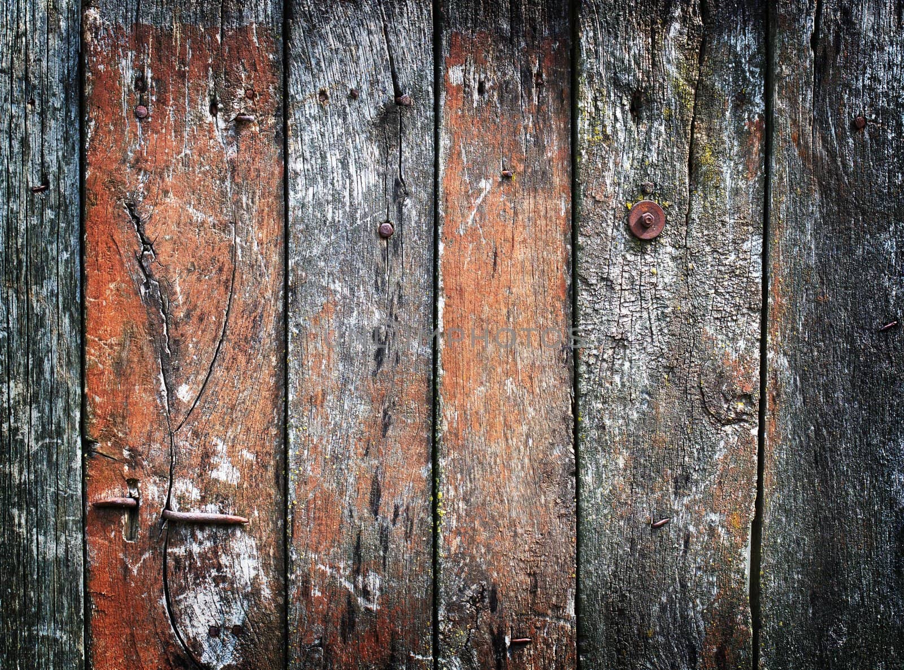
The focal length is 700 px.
Is the surface at <591, 381> more distant from the camera than 1000mm? Return a boolean.
False

Could you estimate how far the surface at <287, 416> is from the camera (millimetres)?
Around 501mm.

How far back from the lens is the bent rusty nail at <203, 517> (millimetres)?
Around 499mm.

From the camera, how far is the surface at <359, 424> (millimetres)?
Around 504mm.

How far does the surface at <877, 192> lie from the point of view of this shot (millimetres)?
Around 511mm.

